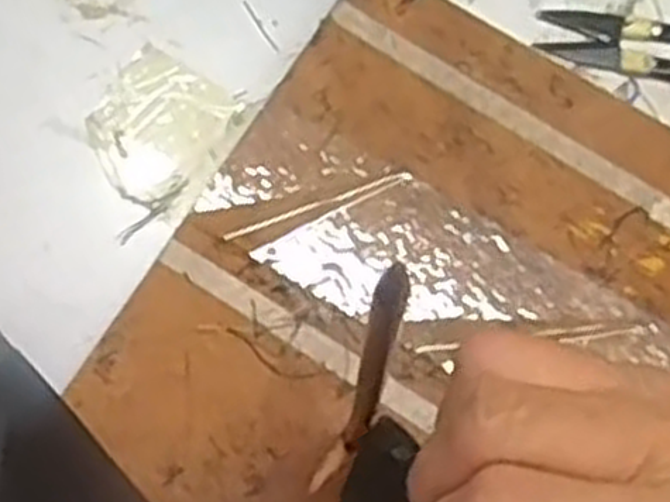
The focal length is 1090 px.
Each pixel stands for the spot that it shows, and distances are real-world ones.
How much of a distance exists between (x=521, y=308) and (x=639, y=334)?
0.040 metres

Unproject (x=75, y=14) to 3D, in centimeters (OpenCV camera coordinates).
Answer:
(-9.8, -9.0, 40.5)

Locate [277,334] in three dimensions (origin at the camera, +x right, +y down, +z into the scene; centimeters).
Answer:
(-2.0, 2.8, 36.6)

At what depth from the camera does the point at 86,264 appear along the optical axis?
1.248ft

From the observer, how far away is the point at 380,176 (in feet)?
1.249

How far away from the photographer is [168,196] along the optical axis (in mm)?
386

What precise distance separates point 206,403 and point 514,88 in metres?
0.157

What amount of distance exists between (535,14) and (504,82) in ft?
0.122

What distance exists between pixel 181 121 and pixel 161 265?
5.9 cm

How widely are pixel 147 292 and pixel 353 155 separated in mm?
86

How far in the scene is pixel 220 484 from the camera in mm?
352

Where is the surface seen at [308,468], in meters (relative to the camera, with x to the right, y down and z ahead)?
(-0.009, 0.071, 0.356)

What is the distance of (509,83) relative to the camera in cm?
39.3

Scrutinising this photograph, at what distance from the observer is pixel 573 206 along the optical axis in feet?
1.252

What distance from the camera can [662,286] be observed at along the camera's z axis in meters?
0.376

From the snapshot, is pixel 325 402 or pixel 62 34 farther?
pixel 62 34

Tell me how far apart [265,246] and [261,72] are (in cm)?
7.0

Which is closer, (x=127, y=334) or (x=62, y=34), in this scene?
(x=127, y=334)

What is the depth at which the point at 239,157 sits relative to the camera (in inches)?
15.01

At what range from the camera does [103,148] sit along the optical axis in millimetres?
391
